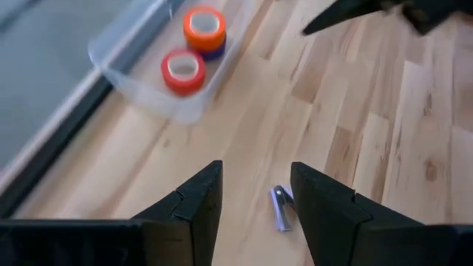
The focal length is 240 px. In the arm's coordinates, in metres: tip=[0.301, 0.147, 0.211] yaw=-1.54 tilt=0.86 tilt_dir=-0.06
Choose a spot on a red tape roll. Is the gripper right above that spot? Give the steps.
Red tape roll: at (182, 65)
Going straight down, the gripper lands at: (229, 232)
Gap right in the picture ≈ -0.076 m
Gap up in the picture ≈ 0.226 m
Picture right, in the arm's axes = (cos(yaw), sin(yaw)) = (cos(-1.54), sin(-1.54)) = (0.031, -1.000)
Picture up, in the arm's axes = (-sin(yaw), cos(yaw)) = (1.000, 0.031)
Move = gap right * picture right + gap up * picture up = -0.076 * (0.031, -1.000) + 0.226 * (1.000, 0.031) = (0.224, 0.083) m
Target = tip + move = (0.301, 0.147) + (0.224, 0.083) = (0.525, 0.230) m
Length of the move = sqrt(0.224^2 + 0.083^2) = 0.239 m
Lined up (within 0.02 m)? 0.239 >= 0.02, so no
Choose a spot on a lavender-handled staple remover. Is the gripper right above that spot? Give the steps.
Lavender-handled staple remover: at (281, 193)
Going straight down, the gripper lands at: (229, 232)
Gap right in the picture ≈ 0.065 m
Gap up in the picture ≈ 0.046 m
Picture right, in the arm's axes = (cos(yaw), sin(yaw)) = (cos(-1.54), sin(-1.54)) = (0.031, -1.000)
Picture up, in the arm's axes = (-sin(yaw), cos(yaw)) = (1.000, 0.031)
Move = gap right * picture right + gap up * picture up = 0.065 * (0.031, -1.000) + 0.046 * (1.000, 0.031) = (0.048, -0.064) m
Target = tip + move = (0.301, 0.147) + (0.048, -0.064) = (0.349, 0.083) m
Length of the move = sqrt(0.048^2 + (-0.064)^2) = 0.080 m
Lined up (within 0.02 m)? 0.080 >= 0.02, so no
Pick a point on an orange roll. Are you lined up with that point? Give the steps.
Orange roll: at (204, 21)
Going straight down, the gripper lands at: (229, 232)
Gap right in the picture ≈ -0.047 m
Gap up in the picture ≈ 0.282 m
Picture right, in the arm's axes = (cos(yaw), sin(yaw)) = (cos(-1.54), sin(-1.54)) = (0.031, -1.000)
Picture up, in the arm's axes = (-sin(yaw), cos(yaw)) = (1.000, 0.031)
Move = gap right * picture right + gap up * picture up = -0.047 * (0.031, -1.000) + 0.282 * (1.000, 0.031) = (0.281, 0.056) m
Target = tip + move = (0.301, 0.147) + (0.281, 0.056) = (0.582, 0.203) m
Length of the move = sqrt(0.281^2 + 0.056^2) = 0.287 m
Lined up (within 0.02 m)? 0.287 >= 0.02, so no
